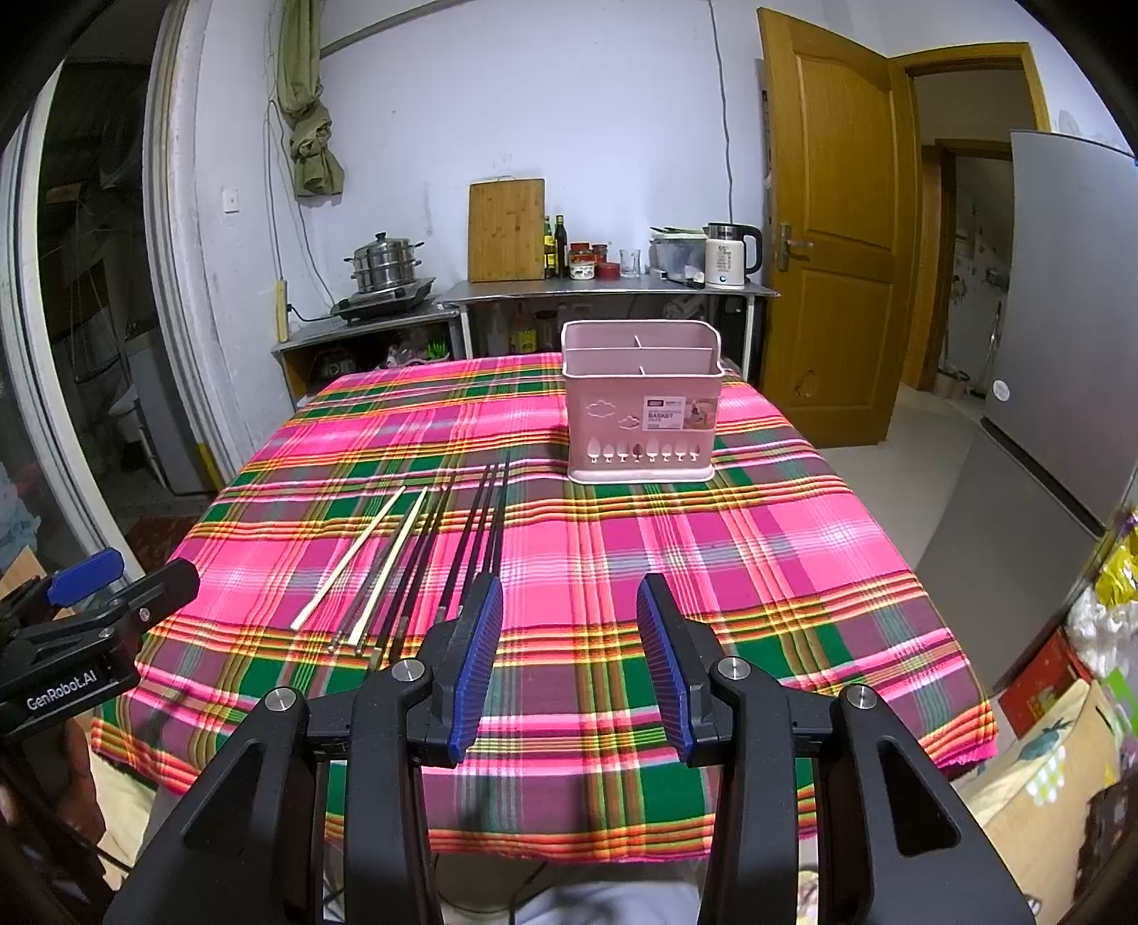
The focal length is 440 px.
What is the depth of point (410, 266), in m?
1.44
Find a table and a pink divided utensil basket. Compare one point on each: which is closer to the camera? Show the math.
Table: pixel (747, 570), depth ≈ 32.1 cm
Pink divided utensil basket: pixel (641, 402), depth ≈ 38.8 cm
Comparison: 32.1 < 38.8
Answer: table
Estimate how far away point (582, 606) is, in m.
0.30
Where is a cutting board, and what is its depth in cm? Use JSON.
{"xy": [507, 230], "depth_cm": 157.7}
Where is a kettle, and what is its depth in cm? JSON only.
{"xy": [730, 255], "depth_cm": 128.5}
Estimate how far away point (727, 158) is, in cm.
144.4
